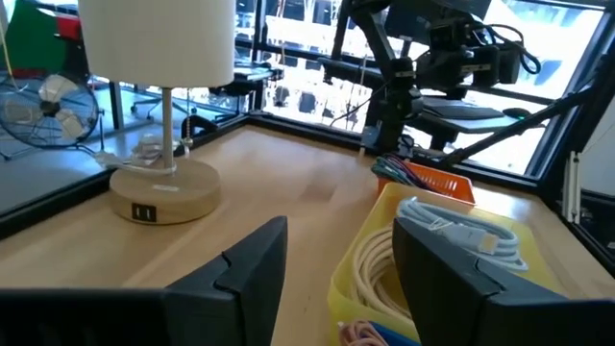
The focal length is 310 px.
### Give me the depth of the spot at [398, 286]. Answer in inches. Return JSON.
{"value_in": 13.4}

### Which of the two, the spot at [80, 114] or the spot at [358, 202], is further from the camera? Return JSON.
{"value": "spot at [80, 114]"}

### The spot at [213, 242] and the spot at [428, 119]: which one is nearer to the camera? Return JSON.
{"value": "spot at [213, 242]"}

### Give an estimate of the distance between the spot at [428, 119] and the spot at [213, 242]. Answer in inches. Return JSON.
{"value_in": 32.1}

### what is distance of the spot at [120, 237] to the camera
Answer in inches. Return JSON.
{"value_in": 13.9}

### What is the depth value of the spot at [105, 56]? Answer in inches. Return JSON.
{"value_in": 11.4}

